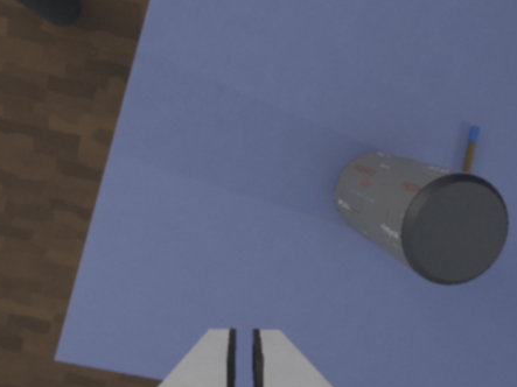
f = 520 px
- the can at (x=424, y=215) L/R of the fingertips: right
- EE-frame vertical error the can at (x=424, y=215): up by 36 millimetres
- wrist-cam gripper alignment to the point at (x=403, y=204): right by 91 millimetres, up by 42 millimetres
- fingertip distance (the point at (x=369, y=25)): 297 millimetres
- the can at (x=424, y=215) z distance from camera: 287 millimetres
